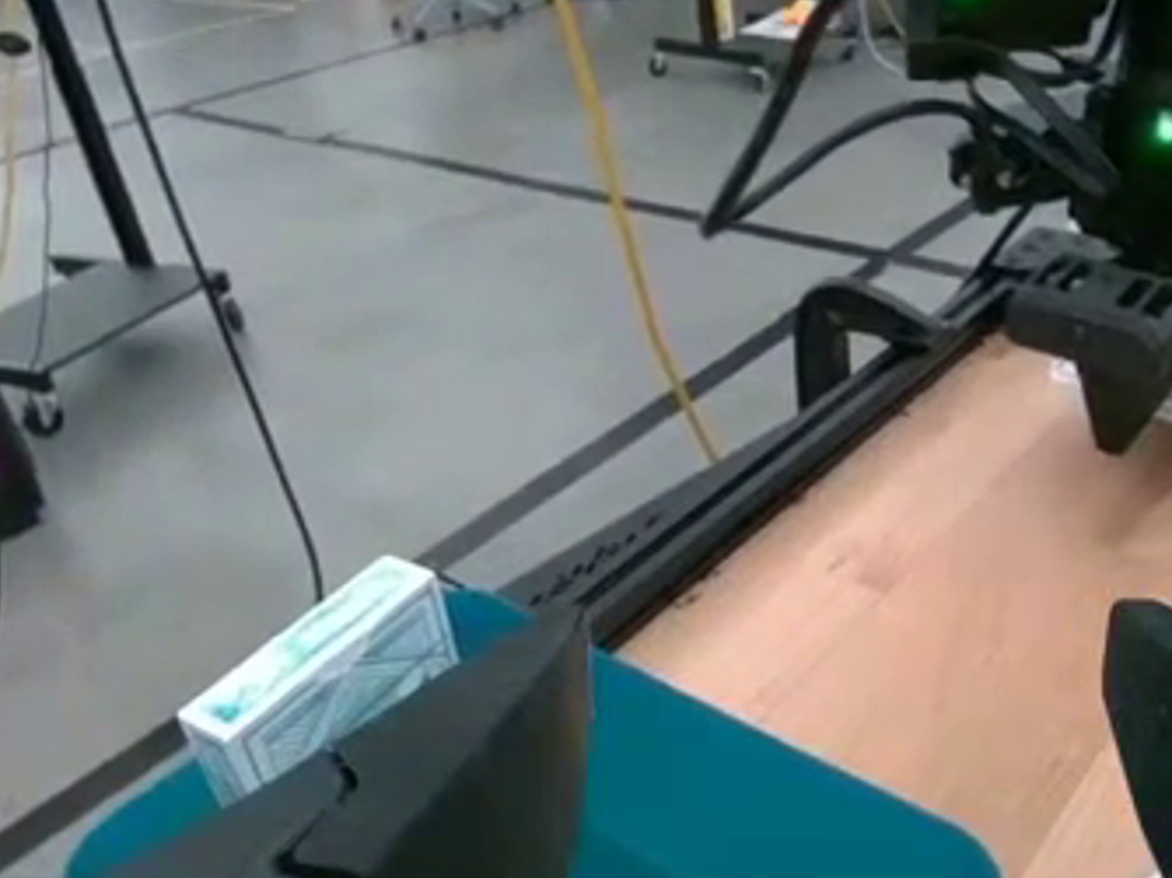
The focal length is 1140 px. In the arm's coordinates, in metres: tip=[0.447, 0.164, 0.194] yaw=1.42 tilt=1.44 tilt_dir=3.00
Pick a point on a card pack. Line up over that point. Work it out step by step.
Card pack: pixel (327, 673)
Spot straight below the gripper: below the image
Offset right in the image ≈ -0.114 m
Offset up in the image ≈ 0.124 m
Image right, in the arm's axes = (cos(yaw), sin(yaw)) = (cos(1.42), sin(1.42)) = (0.150, 0.989)
Image up, in the arm's axes = (-sin(yaw), cos(yaw)) = (-0.989, 0.150)
Move = offset right × image right + offset up × image up = -0.114 × (0.150, 0.989) + 0.124 × (-0.989, 0.150) = (-0.140, -0.094) m
New position = tip + move = (0.447, 0.164) + (-0.140, -0.094) = (0.307, 0.070) m
Length of the move = √((-0.140)² + (-0.094)²) = 0.169 m
Lined up before moving (within 0.02 m)? 0.169 ≥ 0.02, so no
